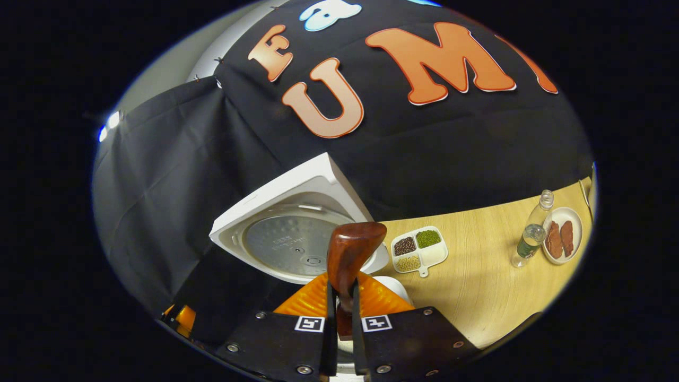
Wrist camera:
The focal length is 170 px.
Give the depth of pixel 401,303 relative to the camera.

Maybe 7.9 cm.

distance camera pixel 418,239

The depth is 48.0 cm.

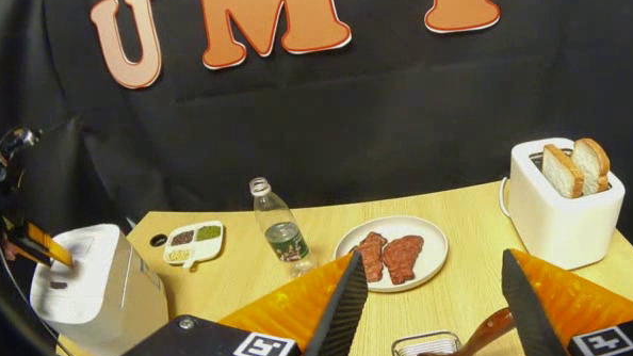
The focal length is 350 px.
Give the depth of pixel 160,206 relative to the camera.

Maybe 114.8 cm.

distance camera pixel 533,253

The depth is 43.7 cm.

